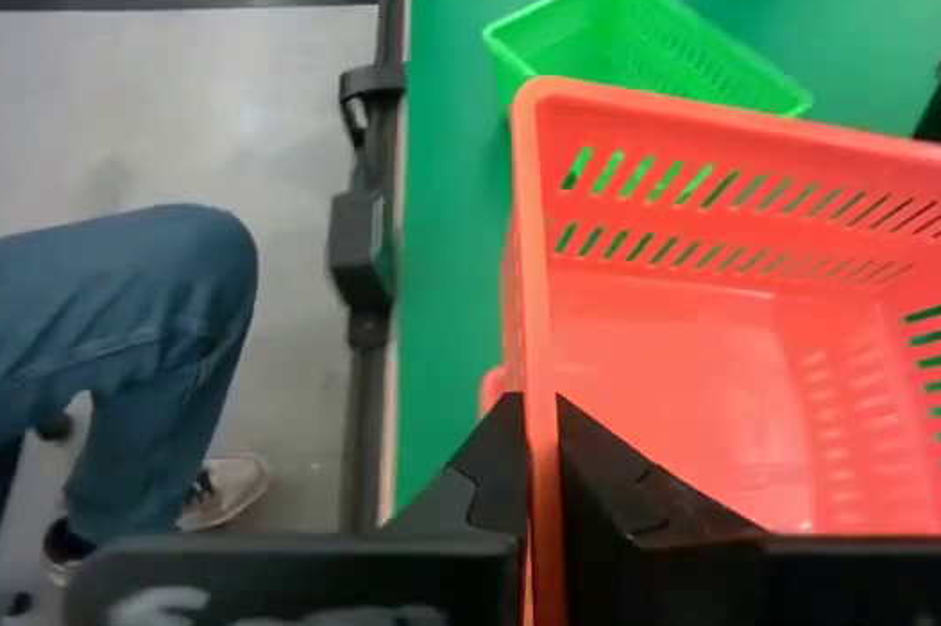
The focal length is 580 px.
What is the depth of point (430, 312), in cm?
31.6
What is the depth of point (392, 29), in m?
0.428
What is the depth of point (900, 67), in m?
0.413
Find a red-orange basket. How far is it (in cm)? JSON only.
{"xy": [773, 269], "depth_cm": 17.4}
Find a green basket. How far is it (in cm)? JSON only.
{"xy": [618, 36], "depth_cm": 38.1}
